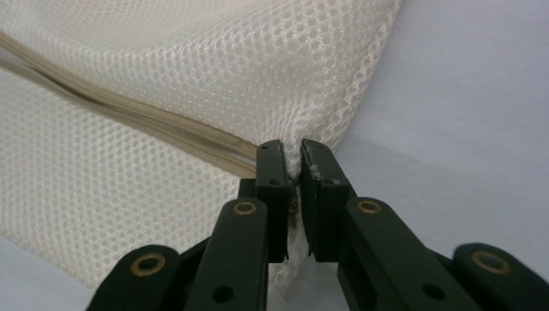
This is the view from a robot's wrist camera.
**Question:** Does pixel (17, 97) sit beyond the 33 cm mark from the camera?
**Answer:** No.

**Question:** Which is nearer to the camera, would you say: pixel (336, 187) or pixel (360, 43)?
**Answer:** Pixel (336, 187).

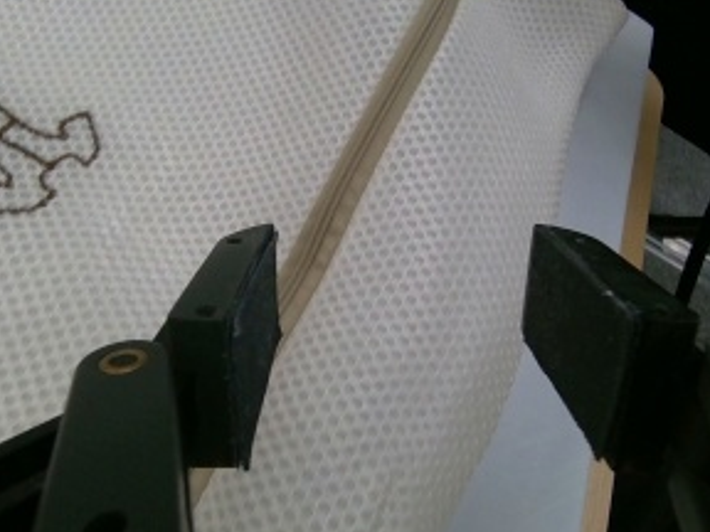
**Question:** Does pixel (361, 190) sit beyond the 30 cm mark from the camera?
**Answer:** No.

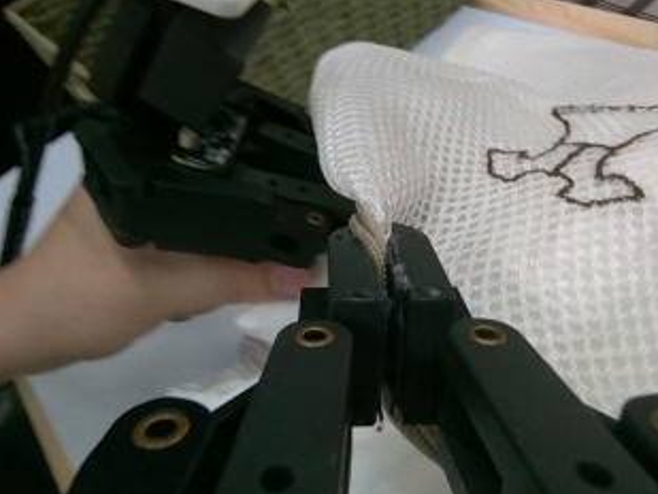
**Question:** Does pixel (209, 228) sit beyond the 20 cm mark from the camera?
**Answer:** No.

